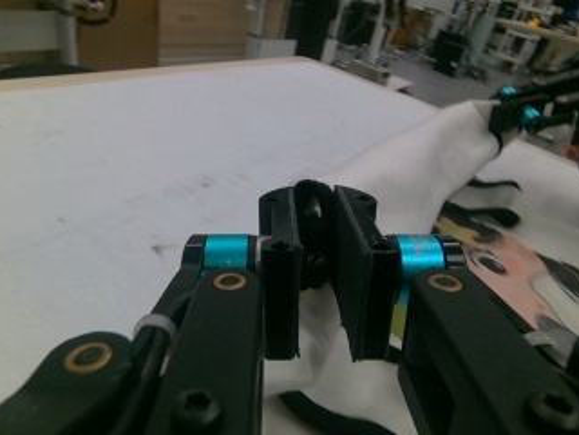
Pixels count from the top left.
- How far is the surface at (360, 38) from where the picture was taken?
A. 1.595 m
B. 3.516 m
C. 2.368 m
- B
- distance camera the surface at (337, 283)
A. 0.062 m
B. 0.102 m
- B
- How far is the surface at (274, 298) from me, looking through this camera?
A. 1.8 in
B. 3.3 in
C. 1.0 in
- B
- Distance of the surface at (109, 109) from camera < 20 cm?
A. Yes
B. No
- B
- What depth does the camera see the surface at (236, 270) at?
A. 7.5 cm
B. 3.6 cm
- A
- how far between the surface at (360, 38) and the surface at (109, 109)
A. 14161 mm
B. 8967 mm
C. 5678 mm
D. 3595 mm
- D
